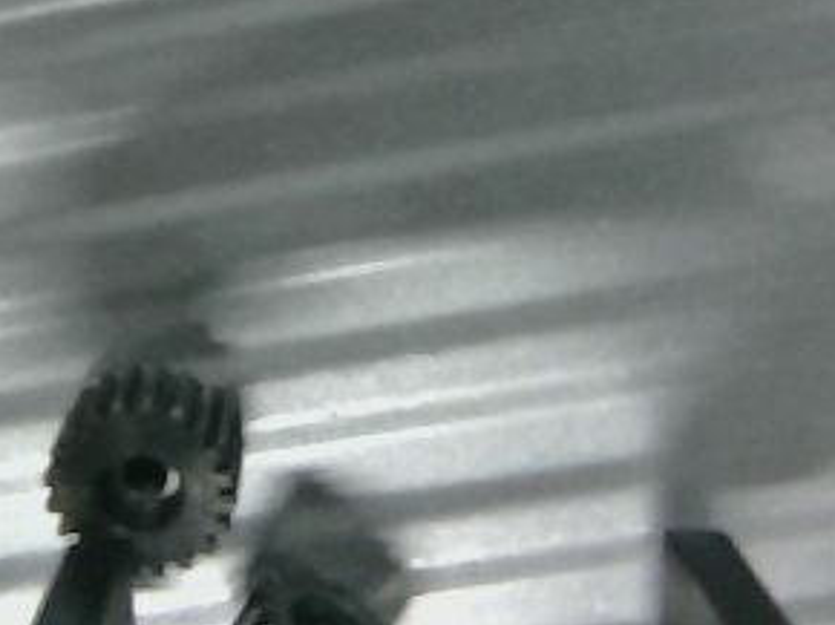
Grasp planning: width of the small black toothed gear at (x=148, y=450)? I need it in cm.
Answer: Approximately 2.0 cm.
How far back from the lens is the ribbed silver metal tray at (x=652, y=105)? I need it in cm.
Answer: Approximately 14.6 cm.
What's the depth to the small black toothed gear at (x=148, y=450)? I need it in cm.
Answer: Approximately 14.4 cm.
